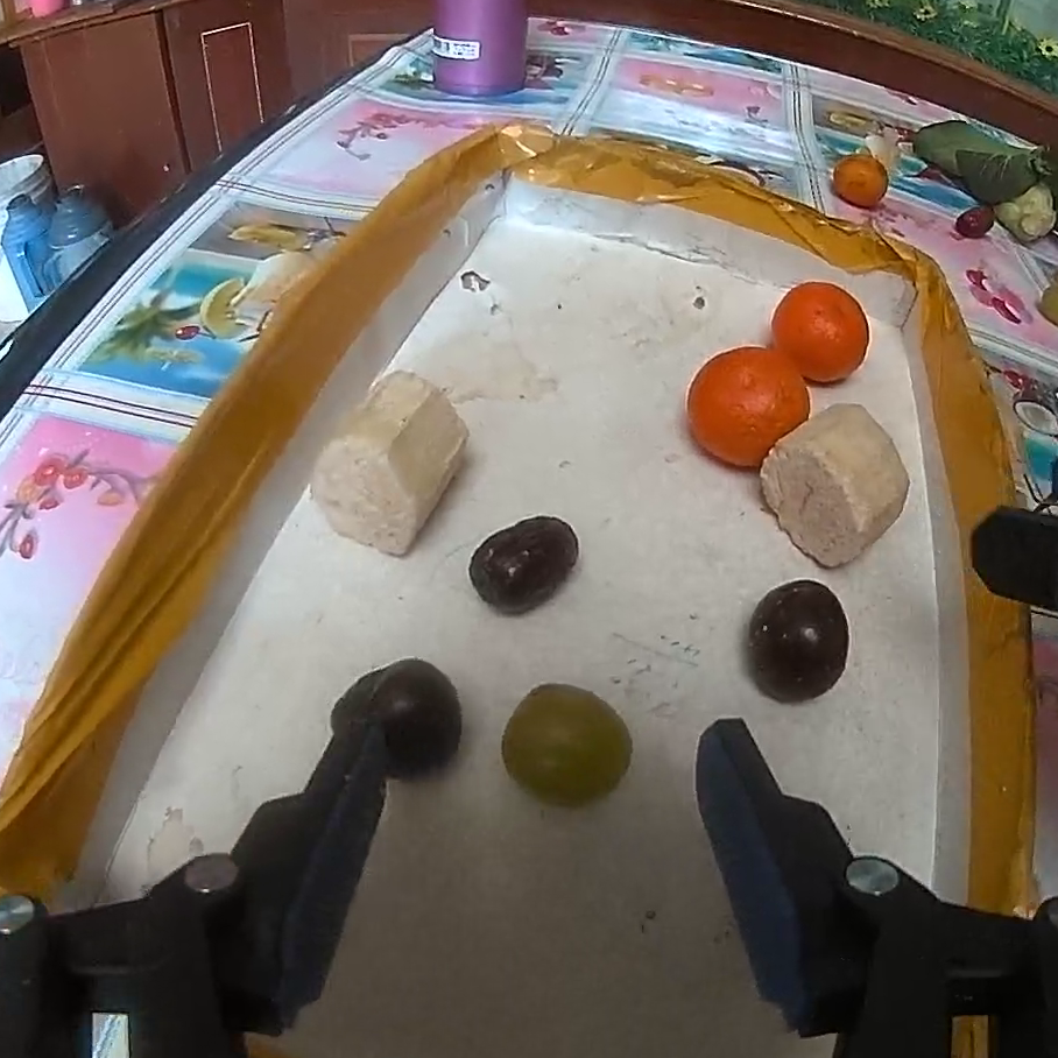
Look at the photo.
In a NumPy image array indexed as img[row, col] with row 0 at the top, is the row index of the pale cut block at (383, 470) larger than that of the green fruit at (564, 738)? no
If the pale cut block at (383, 470) shifted slightly right in the frame, would the horizontal distance between the pale cut block at (383, 470) and the green fruit at (564, 738) shrink? yes
Looking at a see-through print of this image from behind, is the pale cut block at (383, 470) to the left or right of the green fruit at (564, 738)? right
